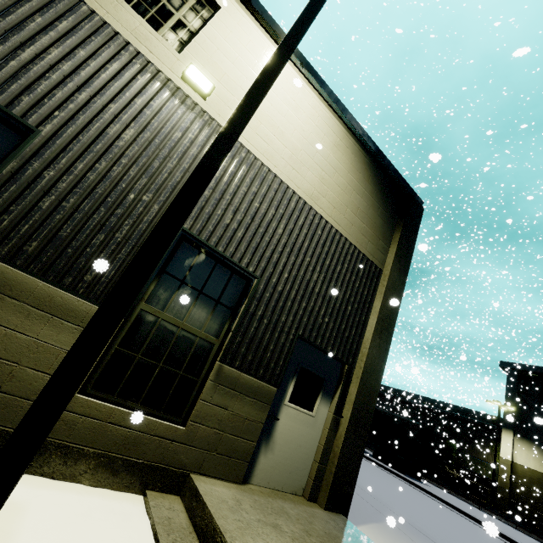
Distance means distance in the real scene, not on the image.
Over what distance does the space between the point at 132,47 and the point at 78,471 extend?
5730mm

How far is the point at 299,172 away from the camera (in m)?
5.56

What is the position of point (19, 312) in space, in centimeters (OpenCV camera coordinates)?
(-284, 46, 306)

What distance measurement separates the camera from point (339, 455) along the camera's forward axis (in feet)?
16.8

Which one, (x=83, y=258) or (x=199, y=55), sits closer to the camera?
(x=83, y=258)

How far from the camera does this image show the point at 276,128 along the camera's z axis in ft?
17.6

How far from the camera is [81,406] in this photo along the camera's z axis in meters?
3.27

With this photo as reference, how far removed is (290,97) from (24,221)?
5101 millimetres

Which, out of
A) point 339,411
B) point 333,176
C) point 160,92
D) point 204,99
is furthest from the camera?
point 333,176

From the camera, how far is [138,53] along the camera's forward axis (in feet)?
13.3

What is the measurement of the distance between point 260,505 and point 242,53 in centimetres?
752

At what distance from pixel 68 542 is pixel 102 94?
5.04m

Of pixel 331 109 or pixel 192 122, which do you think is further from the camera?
pixel 331 109

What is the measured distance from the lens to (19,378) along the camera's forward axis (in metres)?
3.00

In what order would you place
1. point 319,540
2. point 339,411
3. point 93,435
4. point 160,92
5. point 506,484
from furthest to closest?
1. point 506,484
2. point 339,411
3. point 160,92
4. point 319,540
5. point 93,435

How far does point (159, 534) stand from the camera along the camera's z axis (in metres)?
2.87

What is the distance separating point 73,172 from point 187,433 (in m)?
3.85

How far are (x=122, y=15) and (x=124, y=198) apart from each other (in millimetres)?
2774

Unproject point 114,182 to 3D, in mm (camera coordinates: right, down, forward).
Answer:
(-2150, -1211, 3709)

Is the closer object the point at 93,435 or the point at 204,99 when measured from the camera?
the point at 93,435

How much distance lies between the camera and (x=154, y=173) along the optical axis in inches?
158

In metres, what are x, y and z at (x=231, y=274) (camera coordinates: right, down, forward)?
(-0.69, 0.05, 4.67)

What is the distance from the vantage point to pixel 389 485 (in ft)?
45.5
